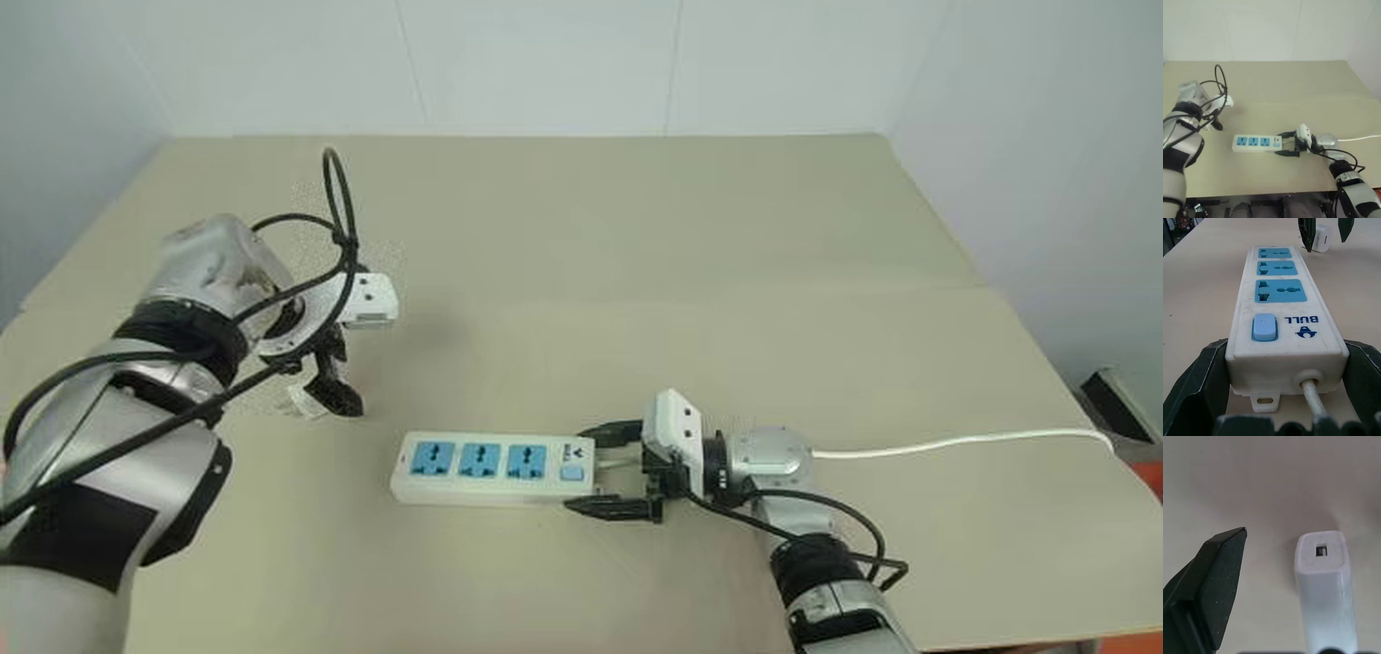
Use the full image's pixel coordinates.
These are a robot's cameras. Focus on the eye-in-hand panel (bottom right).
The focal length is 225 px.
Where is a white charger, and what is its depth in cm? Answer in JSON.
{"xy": [1321, 575], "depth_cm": 8.5}
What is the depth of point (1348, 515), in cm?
10.3
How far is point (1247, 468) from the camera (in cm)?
9.8
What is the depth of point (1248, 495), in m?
0.10
